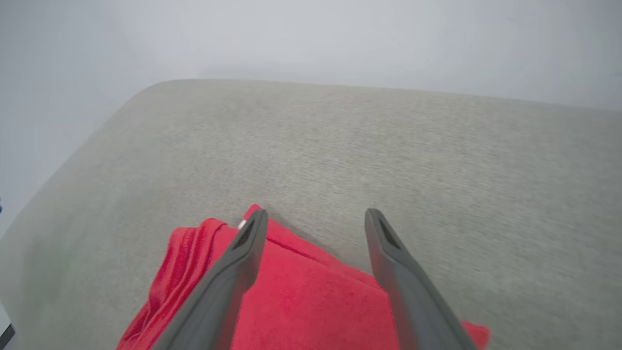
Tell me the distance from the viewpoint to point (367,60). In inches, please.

18.3 in

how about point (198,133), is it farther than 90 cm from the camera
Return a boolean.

False

